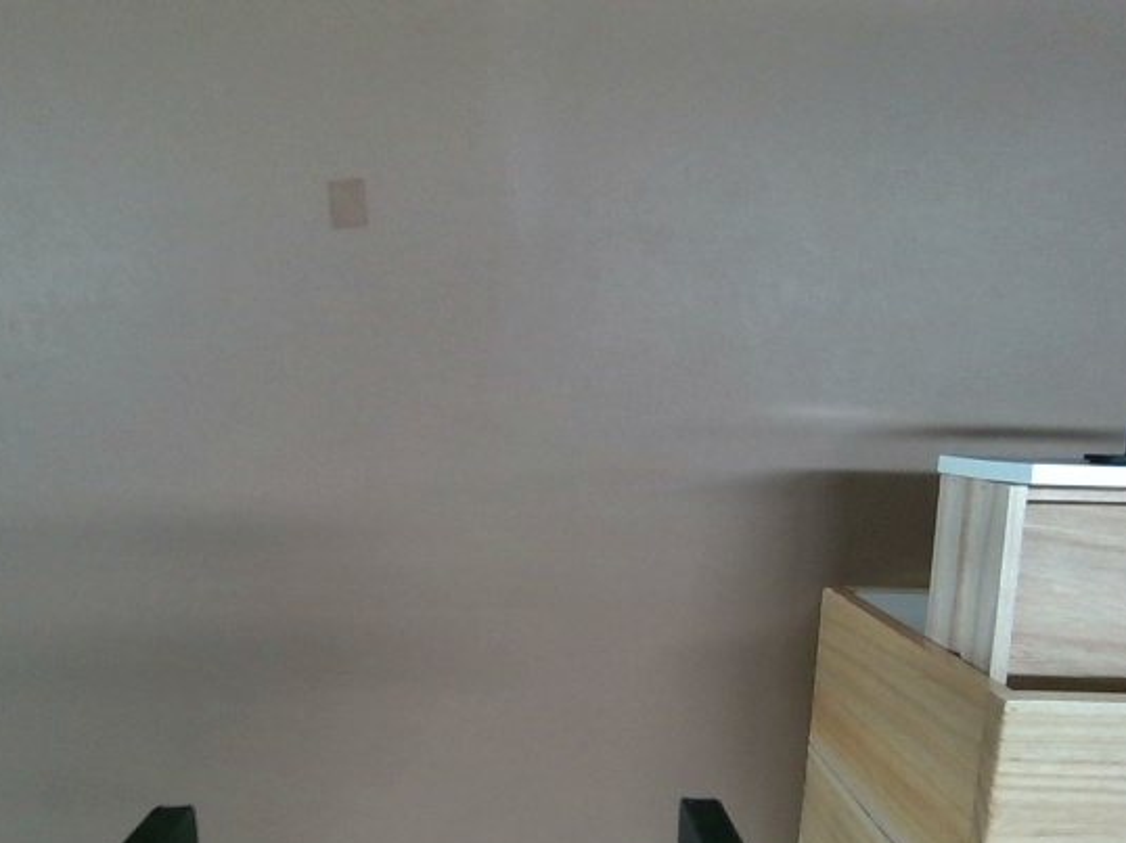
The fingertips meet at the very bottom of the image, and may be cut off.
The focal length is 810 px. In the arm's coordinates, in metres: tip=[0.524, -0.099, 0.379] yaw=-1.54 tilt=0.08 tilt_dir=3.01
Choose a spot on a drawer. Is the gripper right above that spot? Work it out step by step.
Drawer: pixel (1055, 567)
Going straight down, the gripper lands at: (486, 506)
Offset right in the picture ≈ 0.302 m
Offset up in the picture ≈ -0.017 m
Picture right, in the arm's axes = (cos(yaw), sin(yaw)) = (cos(-1.54), sin(-1.54)) = (0.031, -1.000)
Picture up, in the arm's axes = (-sin(yaw), cos(yaw)) = (1.000, 0.031)
Move = offset right × picture right + offset up × picture up = 0.302 × (0.031, -1.000) + (-0.017) × (1.000, 0.031) = (-0.008, -0.303) m
New position = tip + move = (0.524, -0.099) + (-0.008, -0.303) = (0.516, -0.402) m
Length of the move = √((-0.008)² + (-0.303)²) = 0.303 m
Lined up (within 0.02 m)? 0.303 ≥ 0.02, so no
